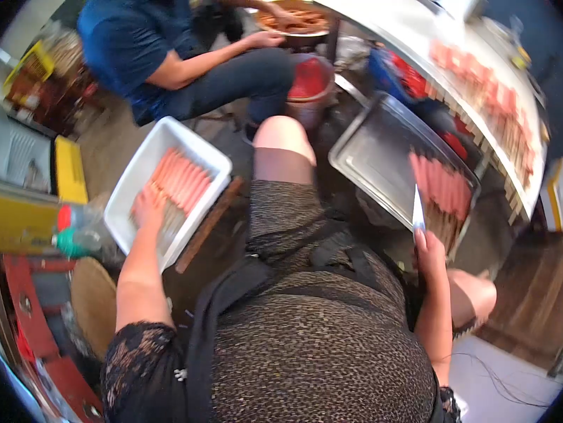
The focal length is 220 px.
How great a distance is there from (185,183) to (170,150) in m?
0.12

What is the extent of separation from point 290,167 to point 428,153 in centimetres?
46.8

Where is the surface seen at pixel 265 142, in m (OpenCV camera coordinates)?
(-0.033, -0.137, 0.415)

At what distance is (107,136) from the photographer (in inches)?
50.35

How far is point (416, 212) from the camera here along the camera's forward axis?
0.40m

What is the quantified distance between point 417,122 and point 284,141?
477mm

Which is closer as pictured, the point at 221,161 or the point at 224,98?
the point at 221,161

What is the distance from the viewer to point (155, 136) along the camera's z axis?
49.6 centimetres

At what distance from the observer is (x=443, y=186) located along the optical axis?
1.643ft

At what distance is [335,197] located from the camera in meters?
0.81

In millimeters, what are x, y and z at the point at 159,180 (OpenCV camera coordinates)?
(-362, -90, 564)

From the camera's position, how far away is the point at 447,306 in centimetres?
30.1

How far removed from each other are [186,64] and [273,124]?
11.55 inches

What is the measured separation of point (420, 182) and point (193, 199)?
0.65 meters

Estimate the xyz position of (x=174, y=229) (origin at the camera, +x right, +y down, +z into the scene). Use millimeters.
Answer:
(-302, 51, 555)

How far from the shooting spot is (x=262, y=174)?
43.0 cm

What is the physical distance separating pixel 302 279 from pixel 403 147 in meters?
0.53

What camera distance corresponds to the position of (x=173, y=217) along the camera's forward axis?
22.15 inches

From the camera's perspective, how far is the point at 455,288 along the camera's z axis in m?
0.34

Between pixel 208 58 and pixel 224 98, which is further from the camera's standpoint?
pixel 224 98
